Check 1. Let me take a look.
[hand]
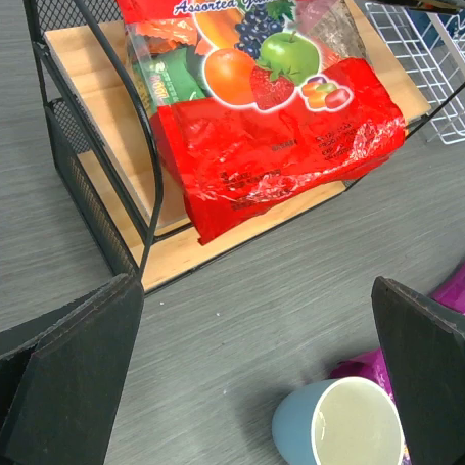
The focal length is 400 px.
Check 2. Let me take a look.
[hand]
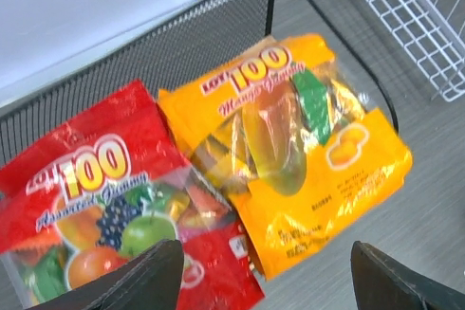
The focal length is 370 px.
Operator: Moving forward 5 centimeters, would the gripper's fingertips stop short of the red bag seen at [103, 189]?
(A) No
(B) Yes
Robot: B
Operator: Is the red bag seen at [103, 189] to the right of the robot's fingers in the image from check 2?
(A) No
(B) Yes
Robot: A
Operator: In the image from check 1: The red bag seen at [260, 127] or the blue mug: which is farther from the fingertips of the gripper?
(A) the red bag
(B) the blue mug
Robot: B
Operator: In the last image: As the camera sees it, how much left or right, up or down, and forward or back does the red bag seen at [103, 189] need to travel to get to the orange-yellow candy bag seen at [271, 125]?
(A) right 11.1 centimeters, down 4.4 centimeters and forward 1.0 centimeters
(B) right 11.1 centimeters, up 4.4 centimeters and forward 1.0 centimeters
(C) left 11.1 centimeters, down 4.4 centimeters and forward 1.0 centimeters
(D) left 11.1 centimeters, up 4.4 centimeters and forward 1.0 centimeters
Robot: B
